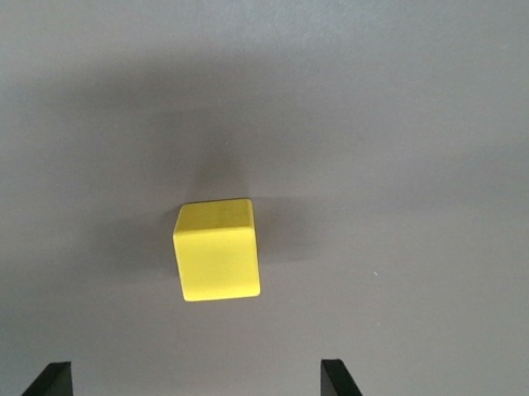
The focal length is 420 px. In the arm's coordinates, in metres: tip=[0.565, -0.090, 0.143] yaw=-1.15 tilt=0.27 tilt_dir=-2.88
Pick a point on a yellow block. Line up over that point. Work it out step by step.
Yellow block: at (213, 232)
Going straight down, the gripper lands at: (212, 247)
Gap right in the image ≈ 0.001 m
Gap up in the image ≈ 0.009 m
Image right, in the arm's axes = (cos(yaw), sin(yaw)) = (cos(-1.15), sin(-1.15)) = (0.408, -0.913)
Image up, in the arm's axes = (-sin(yaw), cos(yaw)) = (0.913, 0.408)
Move = gap right · image right + gap up · image up = 0.001 · (0.408, -0.913) + 0.009 · (0.913, 0.408) = (0.009, 0.003) m
New position = tip + move = (0.565, -0.090) + (0.009, 0.003) = (0.574, -0.087) m
Distance to move = √(0.009² + 0.003²) = 0.009 m
Lined up to begin with (within 0.02 m)? 0.009 < 0.02, so yes
